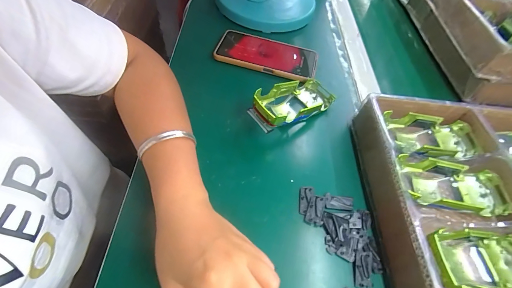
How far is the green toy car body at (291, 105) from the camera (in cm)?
34.6
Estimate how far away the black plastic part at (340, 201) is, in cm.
28.7
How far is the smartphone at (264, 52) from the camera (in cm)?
41.2
